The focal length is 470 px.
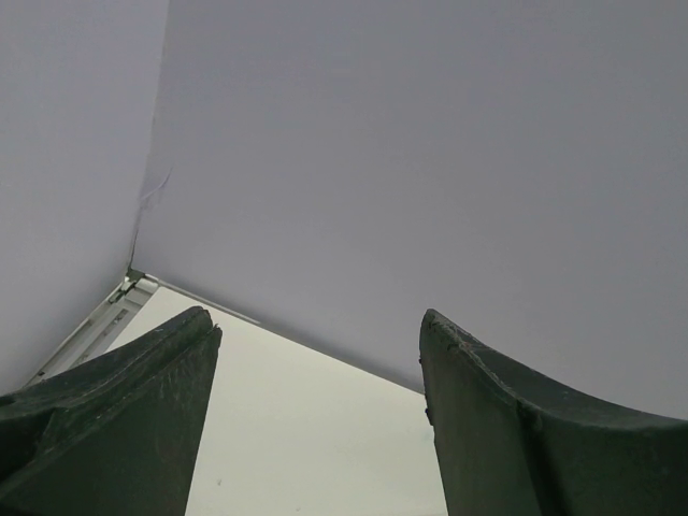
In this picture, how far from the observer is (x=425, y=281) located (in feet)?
2.079

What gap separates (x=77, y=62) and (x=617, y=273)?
0.620 metres

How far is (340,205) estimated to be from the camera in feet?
1.954

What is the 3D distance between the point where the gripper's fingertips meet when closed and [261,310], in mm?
588

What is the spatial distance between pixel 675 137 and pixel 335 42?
0.360m

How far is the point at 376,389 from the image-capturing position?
0.695 metres

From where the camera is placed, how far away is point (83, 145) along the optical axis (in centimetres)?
45.2

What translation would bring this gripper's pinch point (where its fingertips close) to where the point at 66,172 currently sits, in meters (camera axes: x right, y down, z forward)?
(-0.260, -0.101, 0.292)

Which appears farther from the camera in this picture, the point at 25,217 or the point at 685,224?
the point at 685,224

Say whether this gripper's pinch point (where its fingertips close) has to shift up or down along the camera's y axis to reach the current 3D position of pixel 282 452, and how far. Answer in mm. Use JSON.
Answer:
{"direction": "down", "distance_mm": 217}

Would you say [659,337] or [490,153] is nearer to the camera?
[490,153]

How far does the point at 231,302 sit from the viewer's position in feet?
2.373

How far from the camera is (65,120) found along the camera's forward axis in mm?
405

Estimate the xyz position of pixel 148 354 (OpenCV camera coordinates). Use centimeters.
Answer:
(-4.3, 2.1, 10.0)

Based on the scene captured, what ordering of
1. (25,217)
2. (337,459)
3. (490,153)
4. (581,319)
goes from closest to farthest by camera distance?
(25,217), (490,153), (337,459), (581,319)

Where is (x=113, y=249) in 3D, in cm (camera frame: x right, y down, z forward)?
(-31.8, -1.1, 63.0)

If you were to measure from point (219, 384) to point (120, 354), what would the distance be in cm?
53.5

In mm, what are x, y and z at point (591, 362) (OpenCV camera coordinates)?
(346, 147, 657)

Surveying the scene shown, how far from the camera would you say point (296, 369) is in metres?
0.670

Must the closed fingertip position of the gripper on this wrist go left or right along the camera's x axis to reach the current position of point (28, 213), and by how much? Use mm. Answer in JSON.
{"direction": "left", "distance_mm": 275}

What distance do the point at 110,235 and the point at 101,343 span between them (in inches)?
5.58

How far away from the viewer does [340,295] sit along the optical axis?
67.4cm

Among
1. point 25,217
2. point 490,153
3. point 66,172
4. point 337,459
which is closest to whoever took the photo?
point 25,217

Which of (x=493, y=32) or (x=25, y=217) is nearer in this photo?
(x=25, y=217)

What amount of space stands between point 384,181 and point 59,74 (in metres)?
0.345

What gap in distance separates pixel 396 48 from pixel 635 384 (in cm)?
56.3

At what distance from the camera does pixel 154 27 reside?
49.2cm
